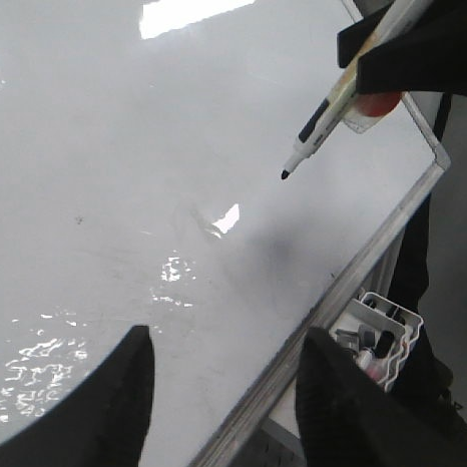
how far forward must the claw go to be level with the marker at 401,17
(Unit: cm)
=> 16.1
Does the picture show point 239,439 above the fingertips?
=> no
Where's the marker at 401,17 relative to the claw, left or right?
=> right
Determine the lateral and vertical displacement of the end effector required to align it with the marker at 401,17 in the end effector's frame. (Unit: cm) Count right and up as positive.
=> [8.6, 7.9]
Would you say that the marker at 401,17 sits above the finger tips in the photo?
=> yes
